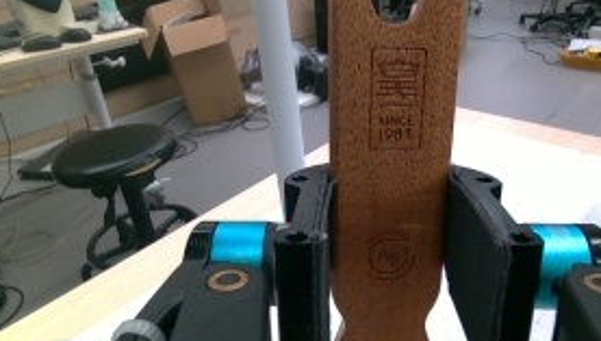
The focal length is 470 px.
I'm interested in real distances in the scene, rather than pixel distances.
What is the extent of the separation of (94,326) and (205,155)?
1.789m

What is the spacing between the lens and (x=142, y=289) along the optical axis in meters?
0.472

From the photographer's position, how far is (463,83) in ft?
8.680

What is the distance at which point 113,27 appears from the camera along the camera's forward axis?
1.629 metres

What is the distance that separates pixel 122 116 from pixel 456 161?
96.51 inches

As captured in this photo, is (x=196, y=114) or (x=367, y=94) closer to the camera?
(x=367, y=94)

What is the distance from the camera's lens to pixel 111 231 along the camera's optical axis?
5.202ft

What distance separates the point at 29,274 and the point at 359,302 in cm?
173.0

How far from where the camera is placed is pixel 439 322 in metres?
0.387

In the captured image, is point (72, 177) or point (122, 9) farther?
point (122, 9)

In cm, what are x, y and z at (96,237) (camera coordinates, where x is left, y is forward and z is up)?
(60.2, 145.2, -20.1)

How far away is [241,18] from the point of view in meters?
3.053

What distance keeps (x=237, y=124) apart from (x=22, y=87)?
95.0cm

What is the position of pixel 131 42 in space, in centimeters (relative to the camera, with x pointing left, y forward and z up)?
(54.1, 158.2, 41.2)

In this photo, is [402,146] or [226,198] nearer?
[402,146]

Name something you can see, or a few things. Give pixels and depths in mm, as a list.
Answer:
- wooden spatula (389, 192): 89 mm

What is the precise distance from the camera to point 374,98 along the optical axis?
0.089m

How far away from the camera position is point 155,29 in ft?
8.068
